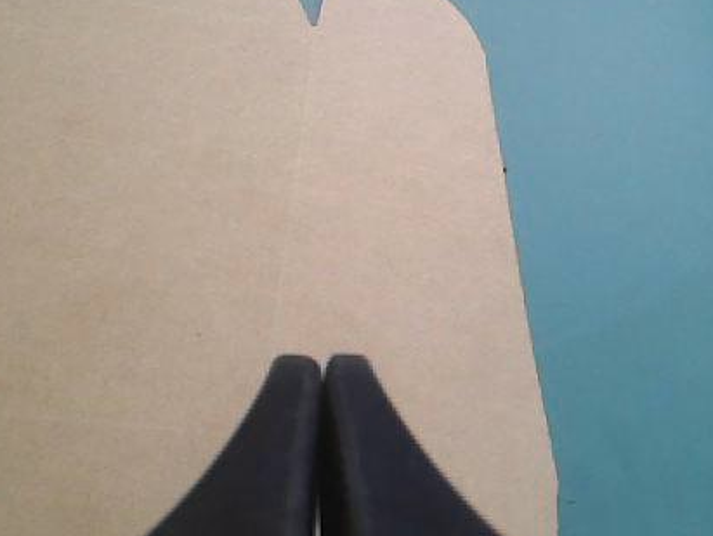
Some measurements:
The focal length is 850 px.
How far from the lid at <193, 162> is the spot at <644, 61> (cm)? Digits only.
29.1

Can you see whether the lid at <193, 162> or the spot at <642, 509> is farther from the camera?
lid at <193, 162>

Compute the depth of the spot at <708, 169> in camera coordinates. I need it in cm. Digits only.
45.3

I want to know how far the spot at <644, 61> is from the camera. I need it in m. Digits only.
0.520

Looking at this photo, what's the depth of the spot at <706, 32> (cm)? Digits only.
55.5

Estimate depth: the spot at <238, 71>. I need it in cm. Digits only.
44.7

